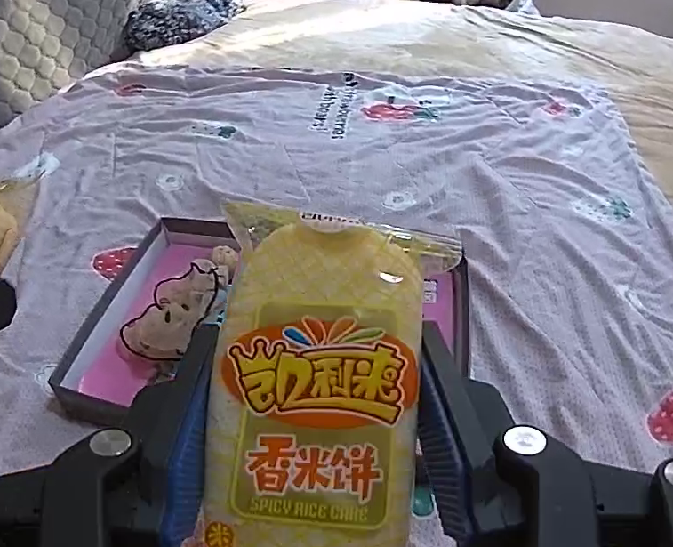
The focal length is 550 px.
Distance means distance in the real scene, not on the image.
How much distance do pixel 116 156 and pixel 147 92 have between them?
0.23 meters

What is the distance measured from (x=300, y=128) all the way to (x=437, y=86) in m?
0.28

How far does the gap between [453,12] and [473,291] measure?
120.2 cm

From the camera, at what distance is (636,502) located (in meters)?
0.07

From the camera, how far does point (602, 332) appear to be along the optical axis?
1.450 ft

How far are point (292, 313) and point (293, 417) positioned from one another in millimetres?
20

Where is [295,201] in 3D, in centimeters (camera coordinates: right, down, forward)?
(-4.5, -7.9, 60.0)

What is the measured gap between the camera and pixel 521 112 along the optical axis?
2.610 feet

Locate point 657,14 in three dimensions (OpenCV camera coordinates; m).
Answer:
(1.722, -1.294, 2.279)

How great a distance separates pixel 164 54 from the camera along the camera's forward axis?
1.11 m

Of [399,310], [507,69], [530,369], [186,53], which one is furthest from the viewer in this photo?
[186,53]

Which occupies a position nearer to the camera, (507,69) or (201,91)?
(201,91)

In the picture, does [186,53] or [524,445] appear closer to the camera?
[524,445]

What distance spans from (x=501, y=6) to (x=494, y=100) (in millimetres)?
1568

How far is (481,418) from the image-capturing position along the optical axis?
3.42 inches

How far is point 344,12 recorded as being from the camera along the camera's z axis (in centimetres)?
138.7

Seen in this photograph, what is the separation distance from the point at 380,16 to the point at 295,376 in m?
1.44

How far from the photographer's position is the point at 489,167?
0.65 metres

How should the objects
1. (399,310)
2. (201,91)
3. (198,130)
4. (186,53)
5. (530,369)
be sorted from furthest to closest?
(186,53) → (201,91) → (198,130) → (530,369) → (399,310)

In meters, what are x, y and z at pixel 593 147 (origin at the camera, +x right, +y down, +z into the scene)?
(0.367, -0.169, 0.699)

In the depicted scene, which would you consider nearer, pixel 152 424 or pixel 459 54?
pixel 152 424

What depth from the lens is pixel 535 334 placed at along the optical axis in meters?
0.44

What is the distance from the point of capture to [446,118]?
781mm
